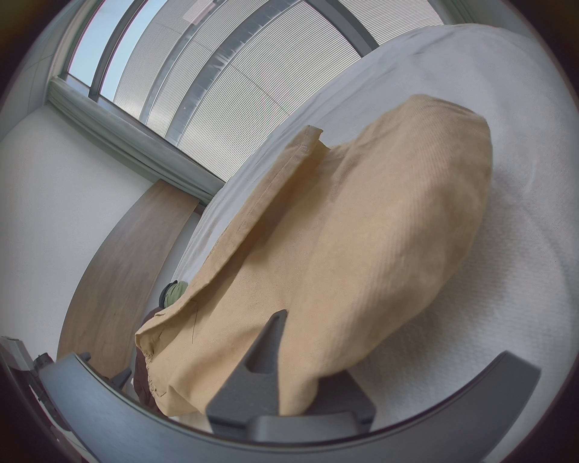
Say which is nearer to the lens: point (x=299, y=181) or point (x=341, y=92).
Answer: Point (x=299, y=181)
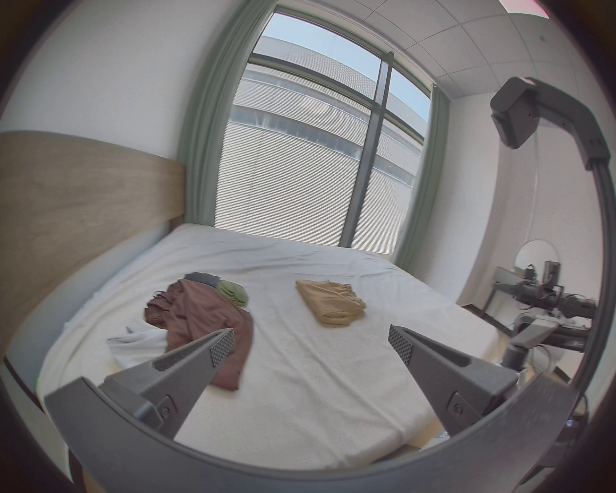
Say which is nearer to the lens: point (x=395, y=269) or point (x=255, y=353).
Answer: Point (x=255, y=353)
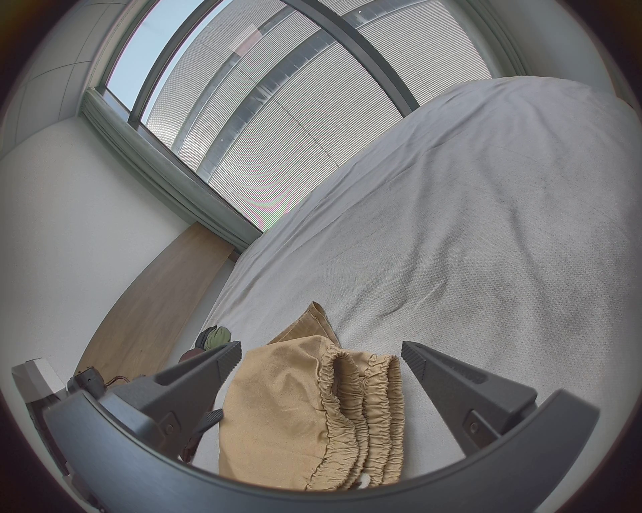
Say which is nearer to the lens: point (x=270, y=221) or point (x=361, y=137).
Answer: Point (x=361, y=137)
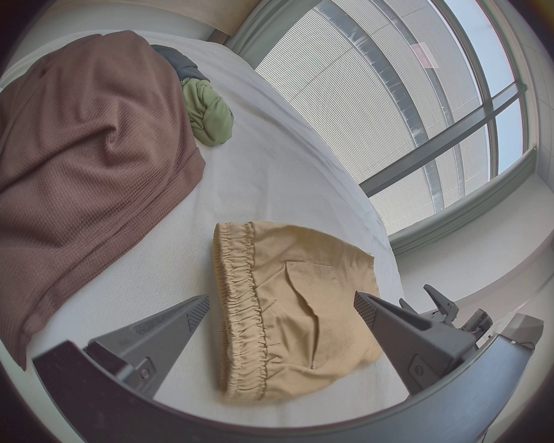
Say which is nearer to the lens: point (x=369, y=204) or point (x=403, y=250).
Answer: Point (x=369, y=204)
